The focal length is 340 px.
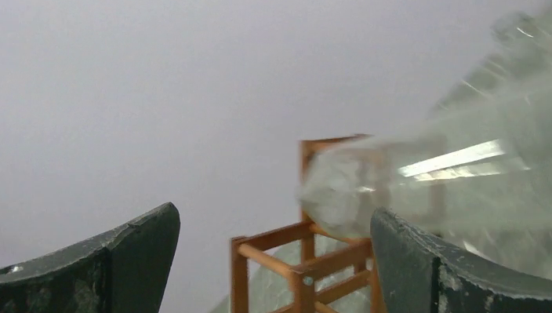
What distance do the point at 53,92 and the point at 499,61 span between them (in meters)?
0.781

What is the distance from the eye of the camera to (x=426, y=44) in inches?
25.79

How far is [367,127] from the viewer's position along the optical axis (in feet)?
2.227

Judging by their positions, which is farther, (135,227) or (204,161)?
(204,161)

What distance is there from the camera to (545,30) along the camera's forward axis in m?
0.612

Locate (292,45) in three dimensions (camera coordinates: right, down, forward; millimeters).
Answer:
(30, -192, 593)

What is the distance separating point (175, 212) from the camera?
14.4cm

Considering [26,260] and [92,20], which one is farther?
[26,260]

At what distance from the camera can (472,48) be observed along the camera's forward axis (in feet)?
2.241

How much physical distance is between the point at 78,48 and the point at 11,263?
0.361 metres

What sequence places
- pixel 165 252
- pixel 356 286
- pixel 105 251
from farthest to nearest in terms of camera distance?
pixel 356 286
pixel 165 252
pixel 105 251

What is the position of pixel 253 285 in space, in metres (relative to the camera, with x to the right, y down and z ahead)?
(-0.045, 0.261, 0.677)

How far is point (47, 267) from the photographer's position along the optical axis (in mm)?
77

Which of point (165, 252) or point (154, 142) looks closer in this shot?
point (165, 252)

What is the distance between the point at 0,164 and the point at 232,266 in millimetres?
427

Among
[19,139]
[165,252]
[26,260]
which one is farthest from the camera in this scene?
[26,260]

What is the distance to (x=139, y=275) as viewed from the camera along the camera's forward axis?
10.5 centimetres

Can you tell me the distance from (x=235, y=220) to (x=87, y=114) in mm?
317

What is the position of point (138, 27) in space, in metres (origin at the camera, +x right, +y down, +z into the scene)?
(-0.209, -0.195, 0.528)

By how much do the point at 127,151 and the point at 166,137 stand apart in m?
0.069

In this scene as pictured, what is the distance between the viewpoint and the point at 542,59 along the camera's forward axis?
0.569 metres

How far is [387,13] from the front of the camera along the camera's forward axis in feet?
2.023

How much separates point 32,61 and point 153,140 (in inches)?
7.90
